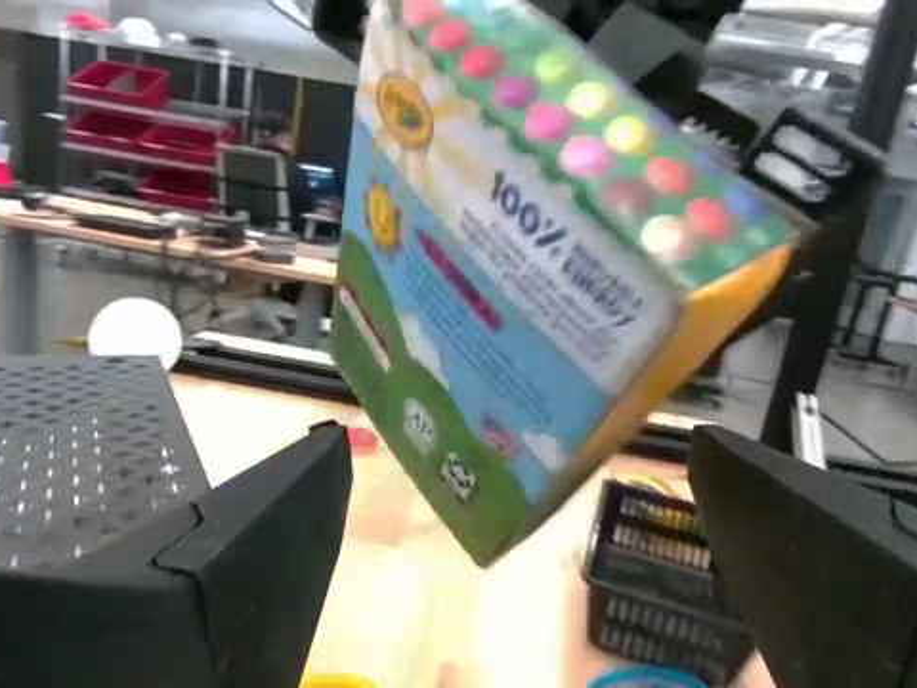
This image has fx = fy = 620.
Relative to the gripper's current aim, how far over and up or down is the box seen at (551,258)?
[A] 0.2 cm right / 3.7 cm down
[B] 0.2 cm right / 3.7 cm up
B
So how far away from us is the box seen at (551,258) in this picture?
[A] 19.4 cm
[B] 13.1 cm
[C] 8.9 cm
C
